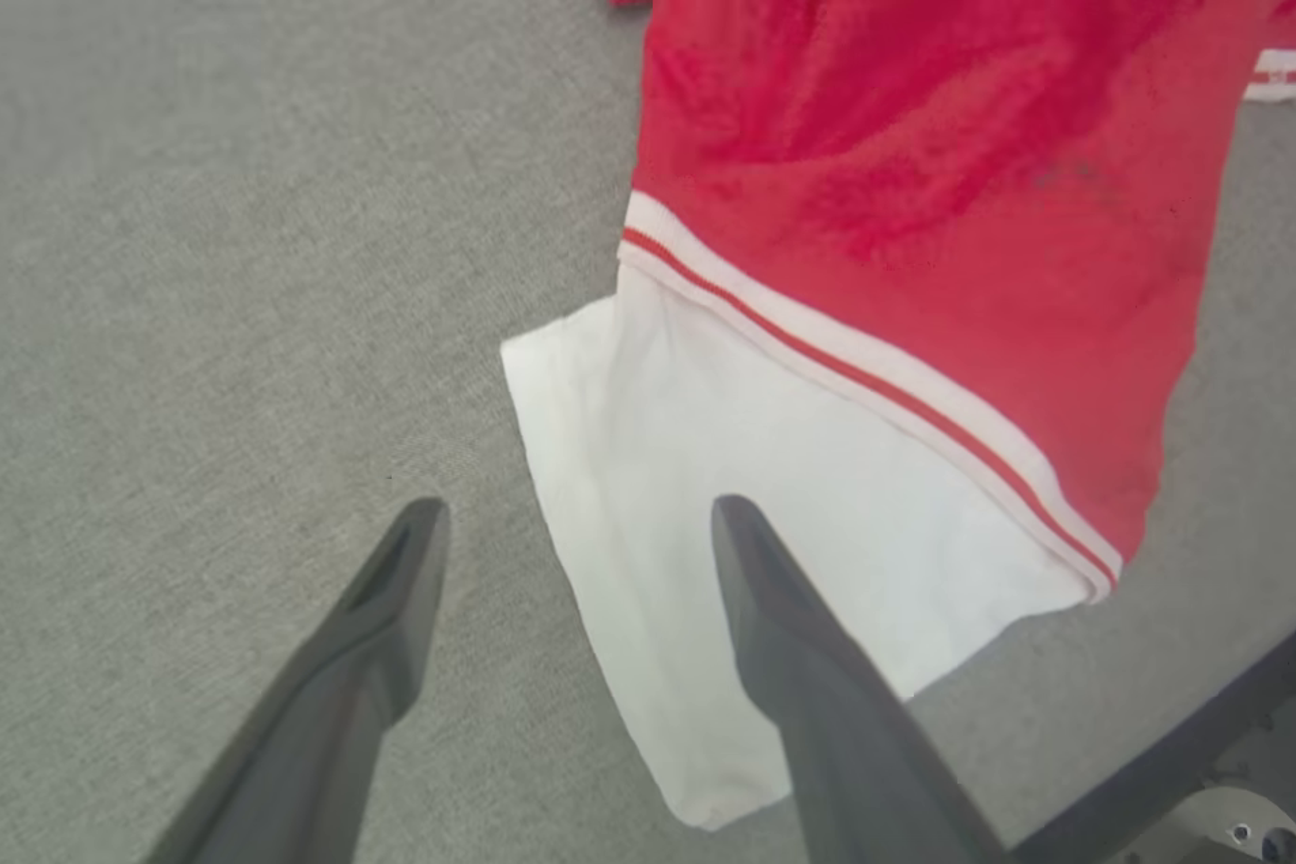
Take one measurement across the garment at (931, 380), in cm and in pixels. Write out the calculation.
Actual span ≈ 15.3 cm
Opposite edges: (620, 260), (1158, 468)
Span in the image = √((1158 − 620)² + (468 − 260)²) = 577 px
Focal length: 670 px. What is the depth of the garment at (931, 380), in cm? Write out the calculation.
Depth = focal length × actual span ÷ span in the image = 670 × 15.3 ÷ 577 = 17.8 cm
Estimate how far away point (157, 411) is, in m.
0.19
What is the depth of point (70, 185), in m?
0.21
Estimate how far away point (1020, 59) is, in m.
0.18
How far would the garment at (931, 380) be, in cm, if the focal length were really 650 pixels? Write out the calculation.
Depth = focal length × actual span ÷ span in the image = 650 × 15.3 ÷ 577 = 17.2 cm
